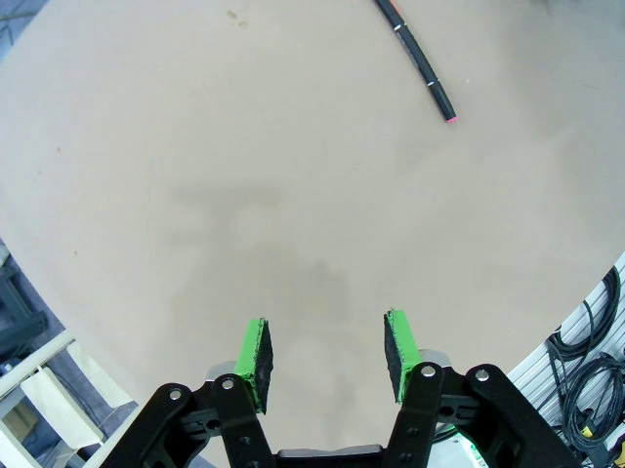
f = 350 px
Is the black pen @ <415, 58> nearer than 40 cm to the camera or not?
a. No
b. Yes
b
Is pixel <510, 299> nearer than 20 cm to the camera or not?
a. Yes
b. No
b
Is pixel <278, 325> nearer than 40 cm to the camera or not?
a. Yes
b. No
a
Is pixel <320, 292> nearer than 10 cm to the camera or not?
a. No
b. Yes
a
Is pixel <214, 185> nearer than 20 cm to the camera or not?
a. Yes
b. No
b
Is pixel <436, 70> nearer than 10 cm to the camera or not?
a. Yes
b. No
b
